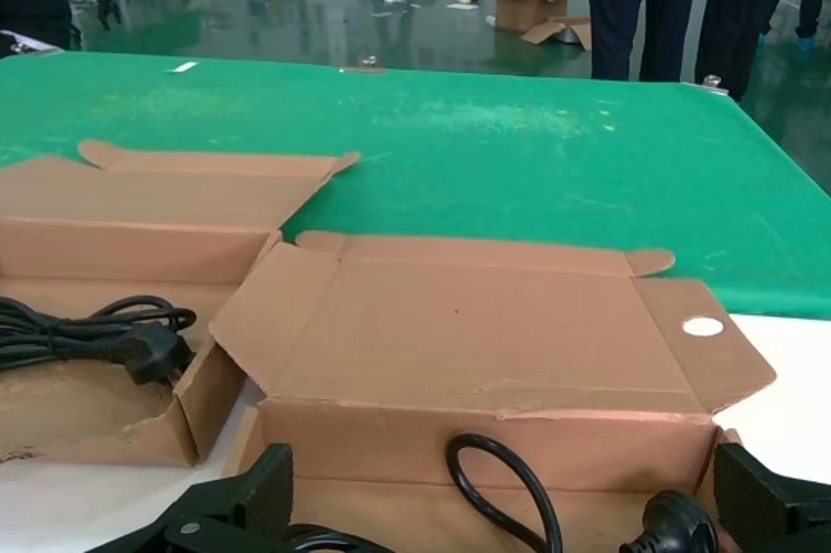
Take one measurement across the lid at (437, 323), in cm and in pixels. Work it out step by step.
True span ≈ 31.7 cm
Edges: (221, 312), (747, 341)
Apparent span = √((747 − 221)² + (341 − 312)²) = 527 px
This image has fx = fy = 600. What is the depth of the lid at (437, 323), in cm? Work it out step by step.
Distance = focal length × true span / apparent span = 600 × 31.7 / 527 = 36.1 cm
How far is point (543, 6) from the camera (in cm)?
390.1
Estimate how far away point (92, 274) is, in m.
0.47
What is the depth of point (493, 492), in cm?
32.2
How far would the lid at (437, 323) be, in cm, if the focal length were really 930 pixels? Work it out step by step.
Distance = focal length × true span / apparent span = 930 × 31.7 / 527 = 55.9 cm
